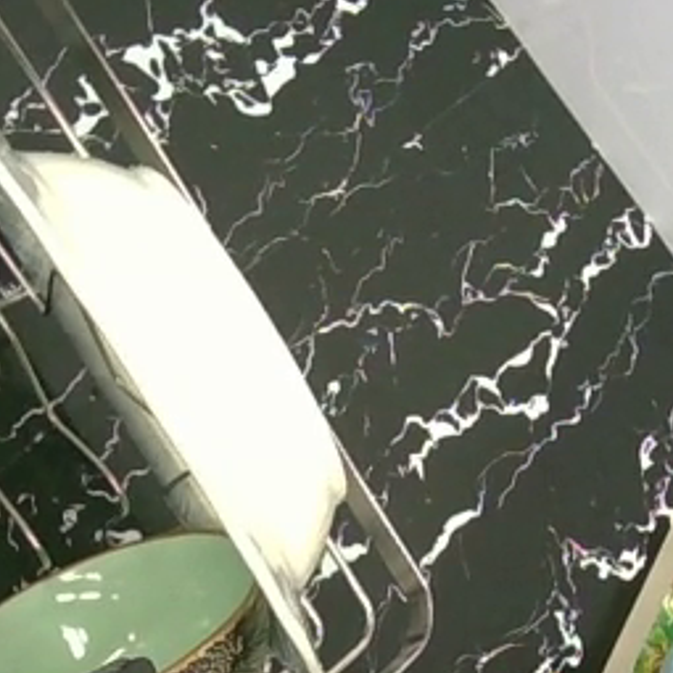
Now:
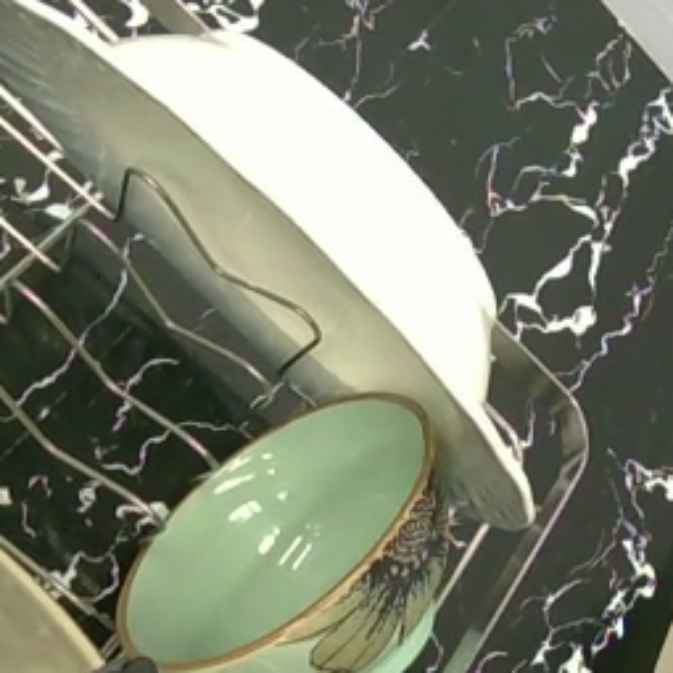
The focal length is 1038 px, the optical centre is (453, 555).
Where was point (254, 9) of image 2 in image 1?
[268, 96]
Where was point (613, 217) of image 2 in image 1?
[572, 317]
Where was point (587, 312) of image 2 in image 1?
[541, 400]
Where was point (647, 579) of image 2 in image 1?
[575, 649]
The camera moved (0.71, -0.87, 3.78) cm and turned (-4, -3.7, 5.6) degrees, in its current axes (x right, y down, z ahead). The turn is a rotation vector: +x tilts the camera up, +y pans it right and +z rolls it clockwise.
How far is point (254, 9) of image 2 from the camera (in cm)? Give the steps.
In image 1: (268, 96)
Lens distortion: small
Corrected for the turn = (268, 96) rotated by (4, 3.7, -5.6) degrees = (283, 30)
Parallax in x = 283 - 254 = 29 px
Pixels from centre = 283 - 453 = -170 px
Depth = (focal length · move right - pixels from centre · move ahead) / parallax = (1038 · 0.71 - (-170) · 3.78) / 29 = (736.98 - (-642.6)) / 29 = 1379.58 / 29 = 47.6 cm
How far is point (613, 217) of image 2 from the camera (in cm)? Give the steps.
In image 1: (572, 317)
Lens distortion: small
Corrected for the turn = (572, 317) rotated by (4, 3.7, -5.6) degrees = (615, 223)
Parallax in y = 223 - 217 = 6 px, too small to triangulate
Depth ≈ 56.3 cm
